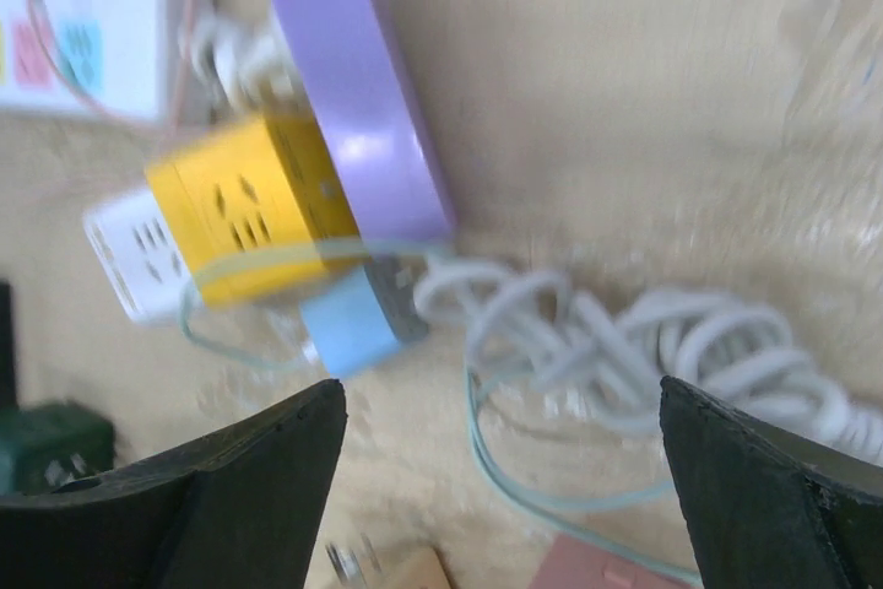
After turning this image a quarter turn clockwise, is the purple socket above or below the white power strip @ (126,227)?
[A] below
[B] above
[A] below
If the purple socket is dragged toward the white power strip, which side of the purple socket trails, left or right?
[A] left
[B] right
[B] right
